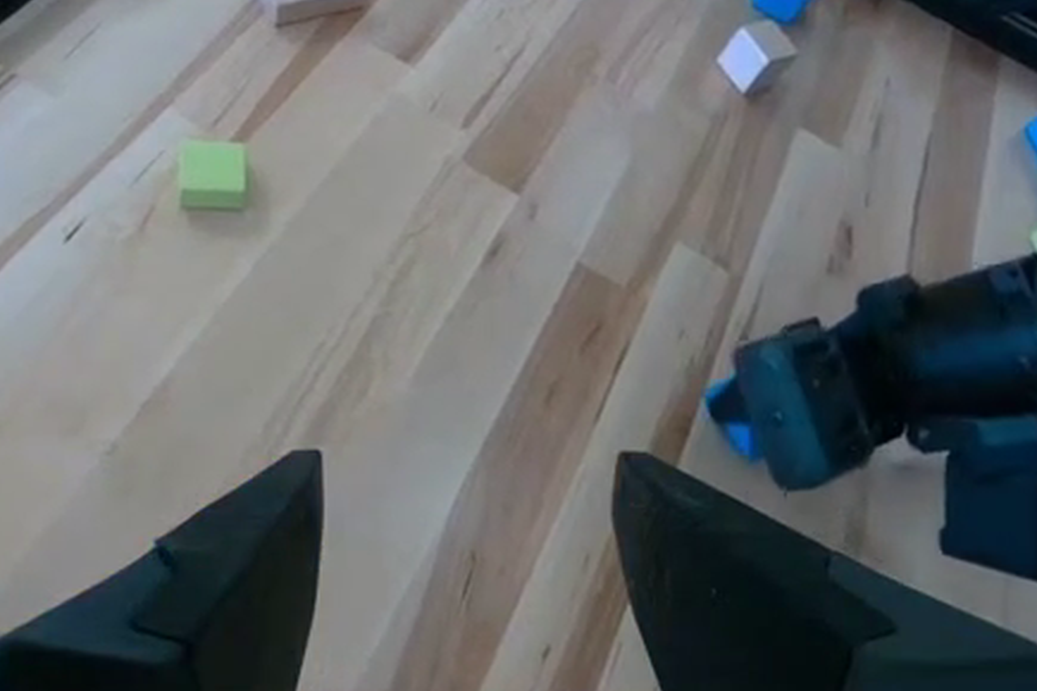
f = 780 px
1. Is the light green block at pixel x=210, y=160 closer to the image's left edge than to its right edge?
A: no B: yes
B
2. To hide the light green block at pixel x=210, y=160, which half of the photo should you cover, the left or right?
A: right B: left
B
